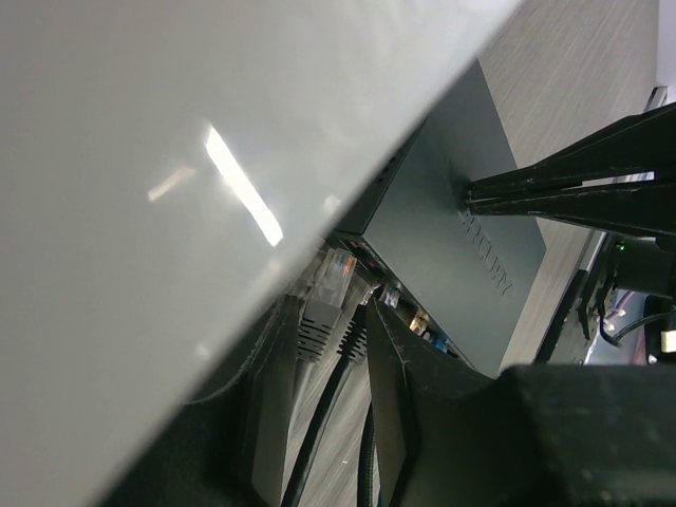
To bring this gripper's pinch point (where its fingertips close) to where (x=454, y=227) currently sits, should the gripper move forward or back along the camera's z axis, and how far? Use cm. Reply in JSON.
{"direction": "forward", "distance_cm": 3.6}

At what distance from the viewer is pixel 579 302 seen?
438 mm

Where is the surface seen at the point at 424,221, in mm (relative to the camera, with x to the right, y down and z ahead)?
(34, -14, 167)

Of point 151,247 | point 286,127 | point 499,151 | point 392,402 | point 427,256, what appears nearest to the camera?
point 392,402

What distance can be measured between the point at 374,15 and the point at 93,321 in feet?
0.487

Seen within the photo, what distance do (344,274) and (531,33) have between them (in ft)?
0.725

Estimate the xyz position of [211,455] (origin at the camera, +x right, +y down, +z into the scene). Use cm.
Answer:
(-1.7, 2.7, 5.6)

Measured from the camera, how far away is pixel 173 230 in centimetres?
12.0

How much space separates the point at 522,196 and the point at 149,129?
0.450 feet

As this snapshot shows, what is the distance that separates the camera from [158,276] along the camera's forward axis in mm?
119

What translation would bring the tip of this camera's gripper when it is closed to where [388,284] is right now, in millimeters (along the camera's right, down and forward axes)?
(23, -6, 21)

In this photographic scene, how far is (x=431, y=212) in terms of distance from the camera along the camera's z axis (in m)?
0.170

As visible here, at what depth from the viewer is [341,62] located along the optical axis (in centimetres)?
15.6

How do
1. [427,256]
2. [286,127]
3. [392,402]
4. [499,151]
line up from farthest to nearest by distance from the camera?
[499,151]
[427,256]
[286,127]
[392,402]

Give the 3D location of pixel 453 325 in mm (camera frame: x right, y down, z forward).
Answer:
(55, 34, 199)

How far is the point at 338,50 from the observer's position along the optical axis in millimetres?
153

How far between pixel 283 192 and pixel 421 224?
57 millimetres

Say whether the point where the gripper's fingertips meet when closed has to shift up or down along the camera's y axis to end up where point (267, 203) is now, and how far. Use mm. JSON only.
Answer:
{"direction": "up", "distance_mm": 36}

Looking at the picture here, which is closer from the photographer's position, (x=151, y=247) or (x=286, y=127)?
(x=151, y=247)

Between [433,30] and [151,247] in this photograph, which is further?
[433,30]

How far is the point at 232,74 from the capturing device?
125 millimetres

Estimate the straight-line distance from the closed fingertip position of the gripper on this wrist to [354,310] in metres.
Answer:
0.034

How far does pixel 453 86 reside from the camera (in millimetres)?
167

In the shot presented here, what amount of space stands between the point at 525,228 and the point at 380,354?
179mm

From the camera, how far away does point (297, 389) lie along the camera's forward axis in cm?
16.4

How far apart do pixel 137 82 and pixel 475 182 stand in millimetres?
137

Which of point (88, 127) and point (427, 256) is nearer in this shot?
point (88, 127)
